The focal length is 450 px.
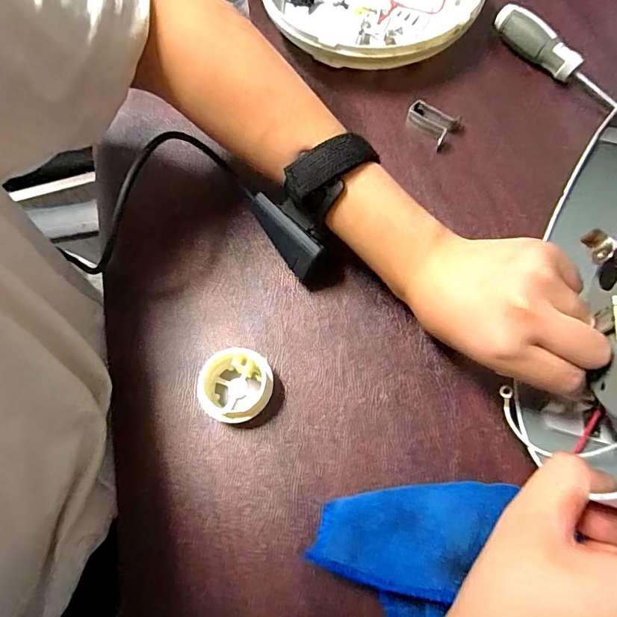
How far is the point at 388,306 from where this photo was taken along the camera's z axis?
0.325 metres

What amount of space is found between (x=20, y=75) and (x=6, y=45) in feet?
0.056

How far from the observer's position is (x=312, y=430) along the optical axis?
0.291 meters

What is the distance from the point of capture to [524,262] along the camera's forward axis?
23.3 cm

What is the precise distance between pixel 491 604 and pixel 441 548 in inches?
3.24

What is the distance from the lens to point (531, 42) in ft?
1.331

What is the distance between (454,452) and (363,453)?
5.8 cm

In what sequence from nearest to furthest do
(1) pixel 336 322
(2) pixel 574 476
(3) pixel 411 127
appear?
(2) pixel 574 476, (1) pixel 336 322, (3) pixel 411 127

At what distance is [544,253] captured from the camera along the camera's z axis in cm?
23.7

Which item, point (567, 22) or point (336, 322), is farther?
point (567, 22)

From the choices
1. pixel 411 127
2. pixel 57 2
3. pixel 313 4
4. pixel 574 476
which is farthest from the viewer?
pixel 313 4

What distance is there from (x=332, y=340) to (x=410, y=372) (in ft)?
0.189

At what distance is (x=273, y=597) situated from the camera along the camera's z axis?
255 mm

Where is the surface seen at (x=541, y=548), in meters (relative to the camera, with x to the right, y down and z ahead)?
(0.088, 0.090, 0.167)

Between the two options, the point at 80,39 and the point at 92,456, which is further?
the point at 92,456

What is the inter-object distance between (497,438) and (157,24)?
32.6cm

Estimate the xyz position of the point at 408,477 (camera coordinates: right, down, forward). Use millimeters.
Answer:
(63, 105, 277)

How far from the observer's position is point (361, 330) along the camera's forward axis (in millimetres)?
318

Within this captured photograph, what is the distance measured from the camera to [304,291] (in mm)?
331

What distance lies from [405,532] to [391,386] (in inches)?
3.51

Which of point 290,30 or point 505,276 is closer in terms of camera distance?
point 505,276

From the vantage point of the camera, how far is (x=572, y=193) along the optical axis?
0.294 metres

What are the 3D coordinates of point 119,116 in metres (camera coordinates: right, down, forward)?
(-0.168, -0.171, 0.398)
